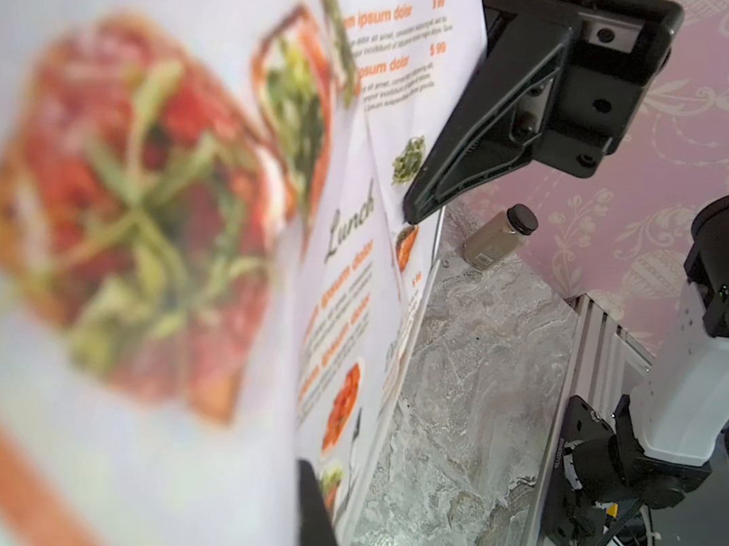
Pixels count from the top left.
[request] From the camera, how far is the point at (419, 202)?
[reply] Around 0.168m.
[request] From the camera, how far is the point at (480, 517)?
[reply] Around 0.548m.
[request] From the camera, how far is the point at (495, 363)?
[reply] Around 0.676m.
[request] From the camera, how far is the point at (465, 139)?
[reply] Around 0.172m.
